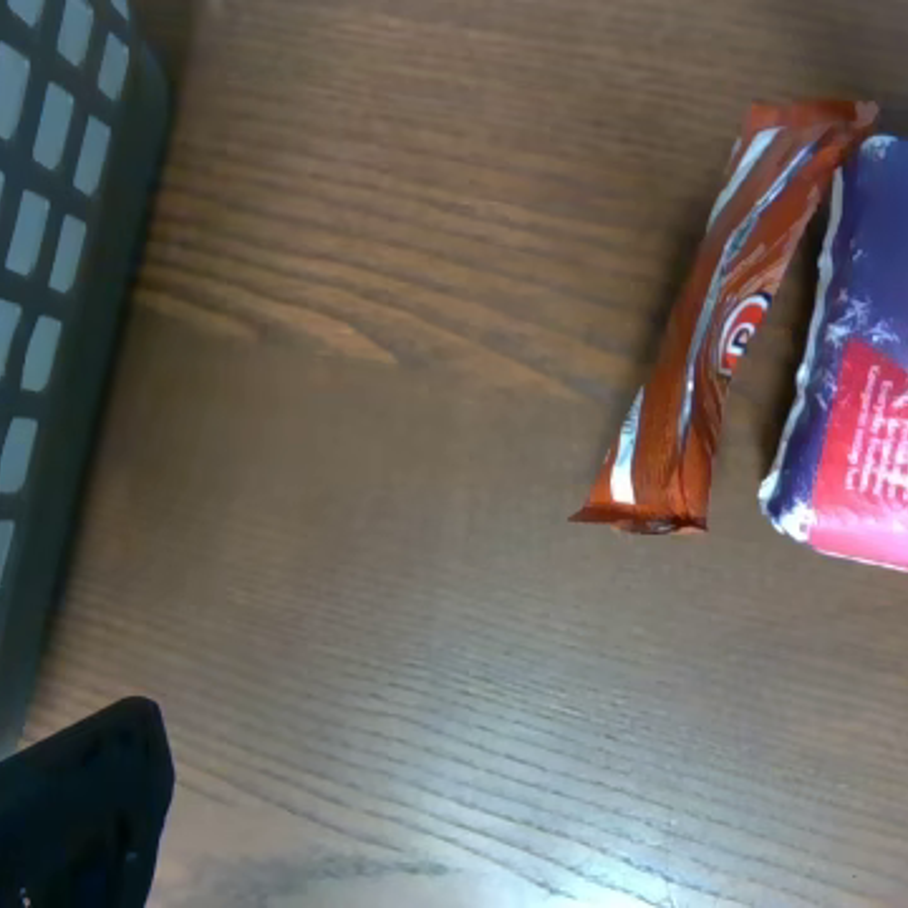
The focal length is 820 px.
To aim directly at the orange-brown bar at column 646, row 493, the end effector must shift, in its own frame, down.
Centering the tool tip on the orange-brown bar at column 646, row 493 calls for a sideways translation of 1.2 in to the right.
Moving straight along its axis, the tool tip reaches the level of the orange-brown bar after 6.5 in.
